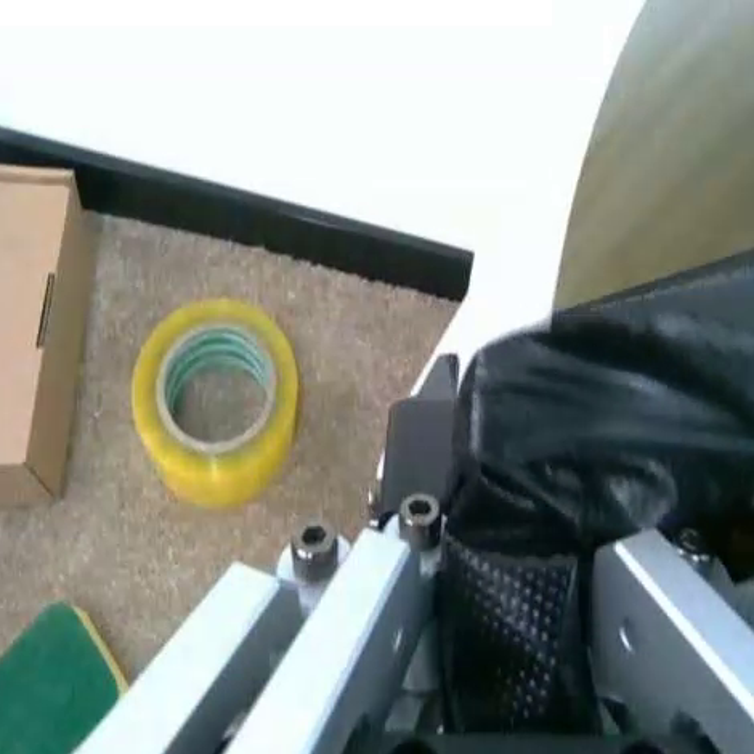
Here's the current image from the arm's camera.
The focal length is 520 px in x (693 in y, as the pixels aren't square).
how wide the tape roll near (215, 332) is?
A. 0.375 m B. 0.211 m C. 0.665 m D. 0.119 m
D.

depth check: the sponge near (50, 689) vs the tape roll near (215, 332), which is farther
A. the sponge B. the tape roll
B.

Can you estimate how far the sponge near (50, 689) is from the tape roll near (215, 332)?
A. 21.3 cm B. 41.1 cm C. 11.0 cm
A.

